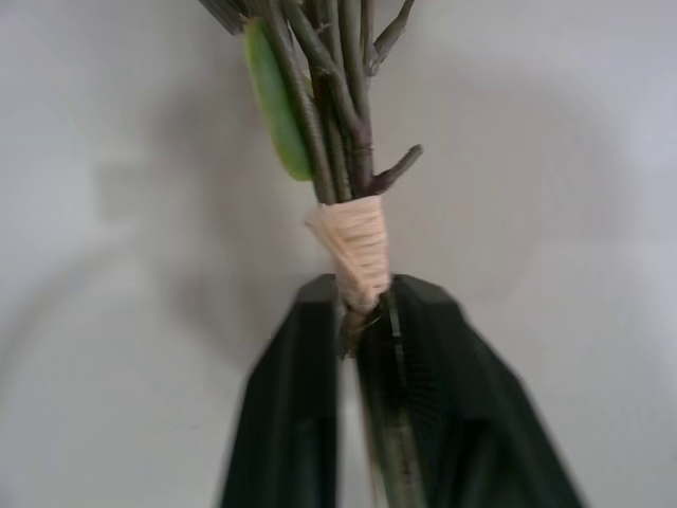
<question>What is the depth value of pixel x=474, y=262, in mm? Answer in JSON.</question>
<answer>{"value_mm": 105}</answer>
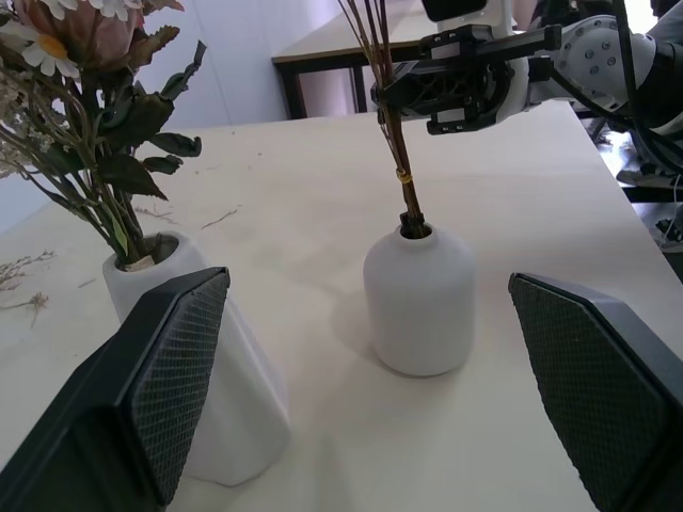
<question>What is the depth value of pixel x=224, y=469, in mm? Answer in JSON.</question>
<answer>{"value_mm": 227}</answer>
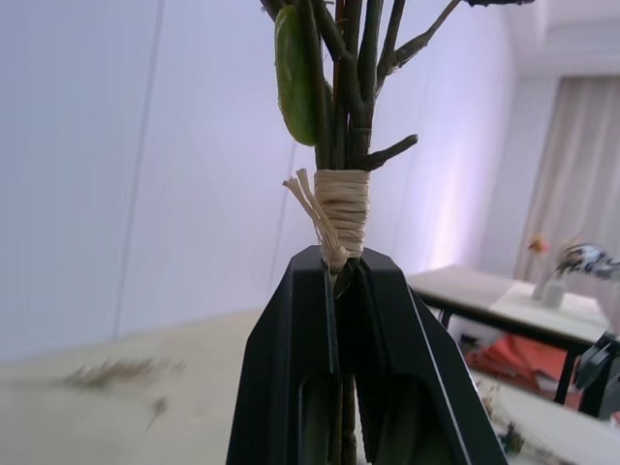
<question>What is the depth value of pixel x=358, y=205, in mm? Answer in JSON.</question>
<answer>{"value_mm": 88}</answer>
